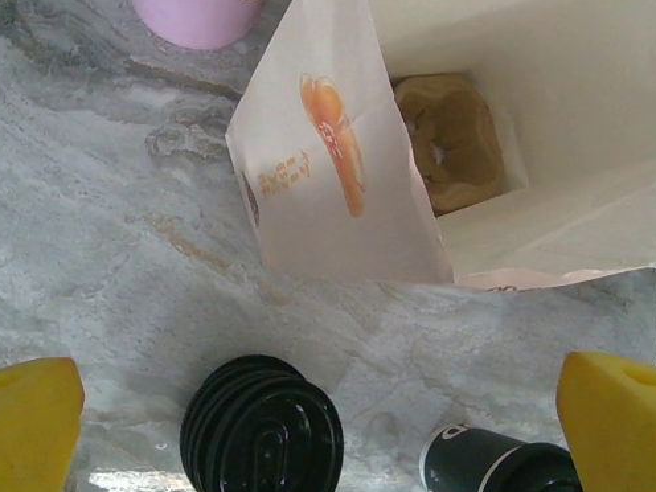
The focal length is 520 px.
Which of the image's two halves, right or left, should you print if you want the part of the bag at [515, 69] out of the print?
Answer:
Left.
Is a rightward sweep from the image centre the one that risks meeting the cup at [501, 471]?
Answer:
Yes.
